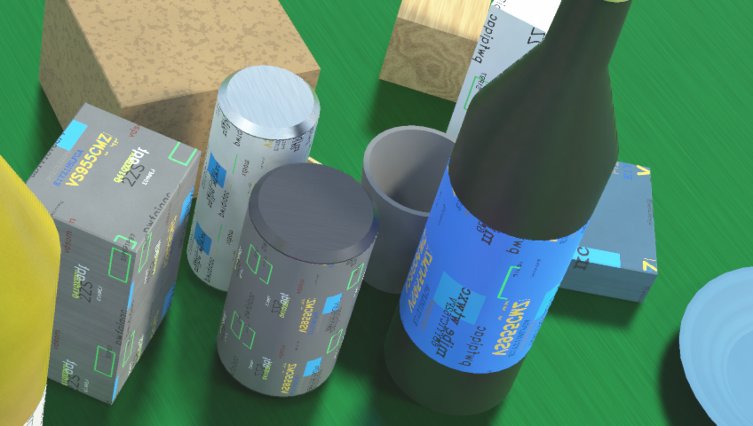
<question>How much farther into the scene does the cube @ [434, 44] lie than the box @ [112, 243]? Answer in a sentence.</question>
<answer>Compared with the box @ [112, 243], the cube @ [434, 44] is farther from the lens by 11 inches.</answer>
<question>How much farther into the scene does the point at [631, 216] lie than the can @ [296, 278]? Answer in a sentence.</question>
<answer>Compared with the can @ [296, 278], the point at [631, 216] is farther from the lens by 7 inches.</answer>
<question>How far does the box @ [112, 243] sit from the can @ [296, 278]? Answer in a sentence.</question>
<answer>The actual distance between the can @ [296, 278] and the box @ [112, 243] is close to 4 inches.</answer>
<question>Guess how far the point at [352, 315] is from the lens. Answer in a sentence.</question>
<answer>Looking through the camera, the point at [352, 315] is about 37 inches away.</answer>
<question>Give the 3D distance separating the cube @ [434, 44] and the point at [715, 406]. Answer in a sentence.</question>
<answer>In the real scene, the cube @ [434, 44] and the point at [715, 406] are separated by 11 inches, point to point.</answer>
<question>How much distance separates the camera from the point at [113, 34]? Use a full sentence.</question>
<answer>The distance from the camera to the point at [113, 34] comes out to 36 inches.</answer>
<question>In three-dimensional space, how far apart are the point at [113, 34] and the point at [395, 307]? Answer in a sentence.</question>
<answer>A straight line from the point at [113, 34] to the point at [395, 307] would be 9 inches long.</answer>
